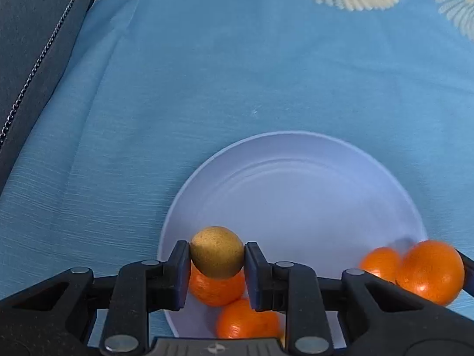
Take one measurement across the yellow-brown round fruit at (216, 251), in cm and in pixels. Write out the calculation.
Physical span ≈ 2.3 cm
Edge pixels: (216, 226), (216, 278)
Span in pixels = 278 − 226 = 52 px
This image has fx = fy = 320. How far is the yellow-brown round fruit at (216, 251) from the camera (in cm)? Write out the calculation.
Depth = focal length × physical span ÷ span in pixels = 320 × 2.3 ÷ 52 = 14.2 cm
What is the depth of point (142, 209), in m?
0.232
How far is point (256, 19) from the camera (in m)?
0.334
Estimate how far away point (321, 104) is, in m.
0.288
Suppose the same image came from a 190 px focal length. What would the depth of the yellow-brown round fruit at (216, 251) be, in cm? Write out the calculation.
Depth = focal length × physical span ÷ span in pixels = 190 × 2.3 ÷ 52 = 8.4 cm
